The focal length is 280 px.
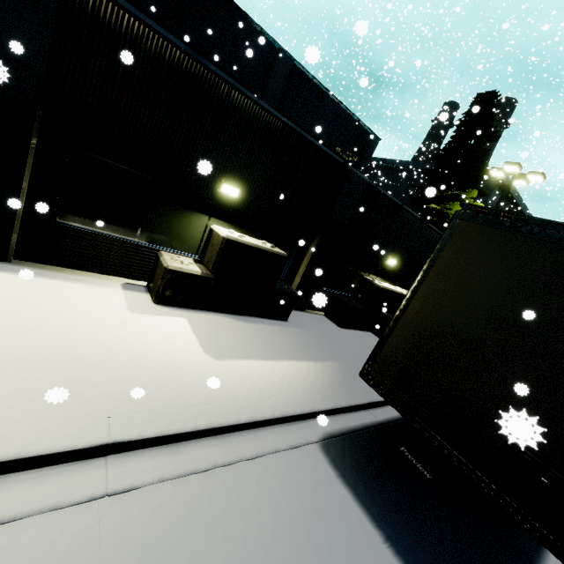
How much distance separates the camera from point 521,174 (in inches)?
586

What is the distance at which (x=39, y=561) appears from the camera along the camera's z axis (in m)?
2.20

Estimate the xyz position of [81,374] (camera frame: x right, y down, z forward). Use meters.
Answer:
(-2.60, 1.19, 3.66)

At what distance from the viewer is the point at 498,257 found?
337cm

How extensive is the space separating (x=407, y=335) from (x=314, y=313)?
6756 mm

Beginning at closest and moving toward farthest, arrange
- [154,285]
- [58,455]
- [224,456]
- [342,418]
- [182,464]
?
[58,455]
[182,464]
[224,456]
[342,418]
[154,285]

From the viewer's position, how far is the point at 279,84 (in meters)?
14.2

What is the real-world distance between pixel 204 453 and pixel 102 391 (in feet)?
4.93

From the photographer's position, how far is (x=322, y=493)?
3801 mm

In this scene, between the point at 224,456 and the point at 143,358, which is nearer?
the point at 224,456

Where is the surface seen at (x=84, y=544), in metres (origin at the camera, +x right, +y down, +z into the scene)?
(-1.68, 2.22, 2.39)

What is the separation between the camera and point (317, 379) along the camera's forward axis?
6.09 metres

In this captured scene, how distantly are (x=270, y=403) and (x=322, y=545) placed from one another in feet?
6.12

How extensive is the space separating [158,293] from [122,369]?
237 centimetres

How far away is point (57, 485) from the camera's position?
8.64 feet

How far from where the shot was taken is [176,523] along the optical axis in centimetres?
280

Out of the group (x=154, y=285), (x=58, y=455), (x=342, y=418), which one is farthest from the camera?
(x=154, y=285)

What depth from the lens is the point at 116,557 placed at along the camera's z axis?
2.39 meters

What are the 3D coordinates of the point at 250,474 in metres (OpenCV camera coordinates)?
(-0.40, 2.48, 3.63)

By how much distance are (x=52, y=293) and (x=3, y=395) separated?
8.19ft

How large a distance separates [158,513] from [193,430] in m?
0.88

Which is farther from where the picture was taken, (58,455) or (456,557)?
(456,557)

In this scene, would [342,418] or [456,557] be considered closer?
[456,557]
